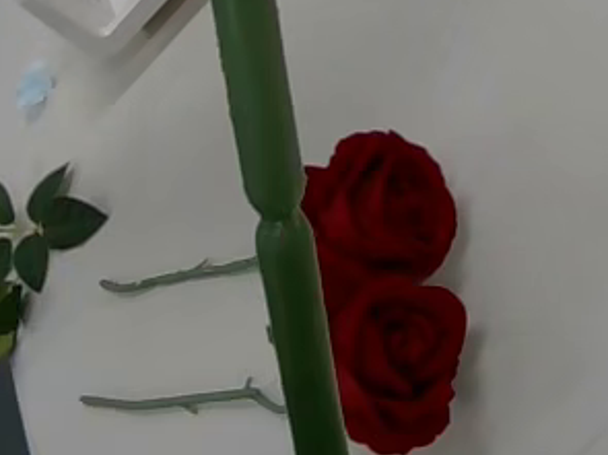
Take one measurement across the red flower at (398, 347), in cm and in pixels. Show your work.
True size ≈ 8.0 cm
Opposite edges: (398, 278), (398, 453)
Size in pixels = 453 - 278 = 175 px
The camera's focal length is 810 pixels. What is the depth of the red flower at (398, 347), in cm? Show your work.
Distance = focal length * true size / size in pixels = 810 * 8.0 / 175 = 37.0 cm
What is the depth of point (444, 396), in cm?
37.6
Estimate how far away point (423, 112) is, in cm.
49.8
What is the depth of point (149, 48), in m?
0.72
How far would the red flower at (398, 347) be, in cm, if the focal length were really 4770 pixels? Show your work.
Distance = focal length * true size / size in pixels = 4770 * 8.0 / 175 = 218.1 cm
